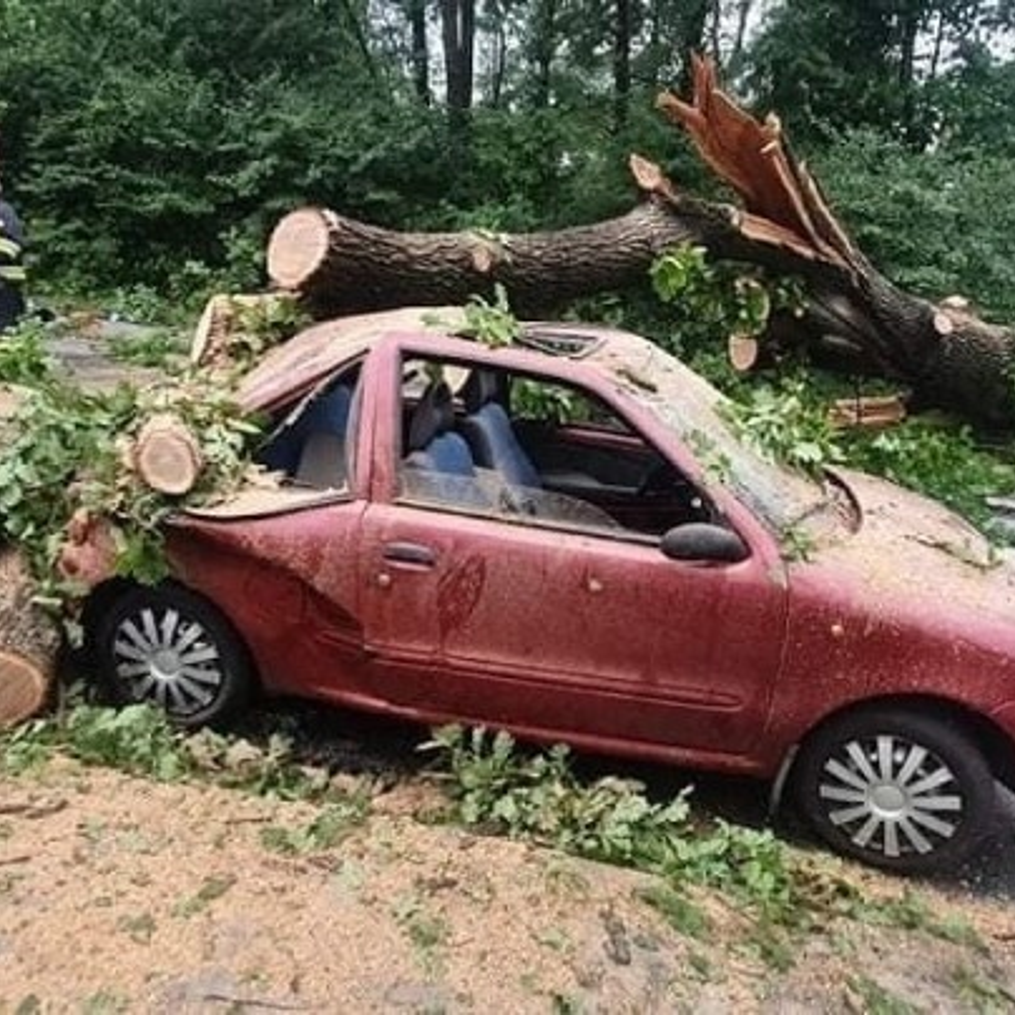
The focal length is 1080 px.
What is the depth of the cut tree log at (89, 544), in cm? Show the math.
Endpoints: (87, 508), (87, 590)
Physical span ~ 27.6 cm
Span in pixels = 590 - 508 = 82 px
Distance = focal length * physical span / span in pixels = 1080 * 27.6 / 82 = 363.5 cm
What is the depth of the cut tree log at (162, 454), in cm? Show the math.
Endpoints: (167, 413), (167, 495)
Physical span ~ 26.8 cm
Span in pixels = 495 - 413 = 82 px
Distance = focal length * physical span / span in pixels = 1080 * 26.8 / 82 = 353.0 cm
